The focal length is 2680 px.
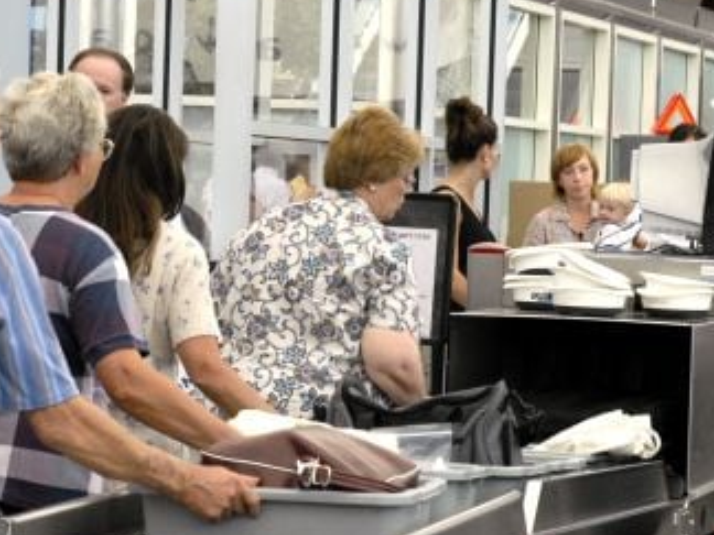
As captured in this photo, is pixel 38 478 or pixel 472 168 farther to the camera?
pixel 472 168

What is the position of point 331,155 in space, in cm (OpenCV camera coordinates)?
(-6, -26, 612)

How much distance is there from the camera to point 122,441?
391 cm

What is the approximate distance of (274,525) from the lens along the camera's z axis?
4.19 m

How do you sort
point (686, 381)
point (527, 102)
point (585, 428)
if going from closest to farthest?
point (585, 428) → point (686, 381) → point (527, 102)

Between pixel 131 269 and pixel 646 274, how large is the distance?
2025 millimetres

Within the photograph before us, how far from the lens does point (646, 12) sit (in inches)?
690

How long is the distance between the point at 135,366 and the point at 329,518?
443 mm

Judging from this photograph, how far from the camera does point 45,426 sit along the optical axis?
381 cm

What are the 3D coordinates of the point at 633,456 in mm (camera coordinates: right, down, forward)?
(605, 414, 5851)

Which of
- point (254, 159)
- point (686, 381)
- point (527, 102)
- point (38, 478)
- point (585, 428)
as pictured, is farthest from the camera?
point (527, 102)

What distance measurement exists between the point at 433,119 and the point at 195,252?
523 centimetres

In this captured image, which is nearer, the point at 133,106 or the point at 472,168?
the point at 133,106

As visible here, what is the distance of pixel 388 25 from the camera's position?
31.8 ft

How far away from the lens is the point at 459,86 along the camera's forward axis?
1079 centimetres

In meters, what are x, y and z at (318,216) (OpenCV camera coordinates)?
(-0.09, -0.11, 5.93)

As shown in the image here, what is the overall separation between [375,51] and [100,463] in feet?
19.1

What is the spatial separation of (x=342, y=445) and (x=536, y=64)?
10.3 m

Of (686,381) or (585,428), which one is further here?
(686,381)

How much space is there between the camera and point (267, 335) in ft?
19.4

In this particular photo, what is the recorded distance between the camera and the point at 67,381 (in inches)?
150

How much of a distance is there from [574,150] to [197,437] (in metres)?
7.02

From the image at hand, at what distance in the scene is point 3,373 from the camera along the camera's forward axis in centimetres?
378
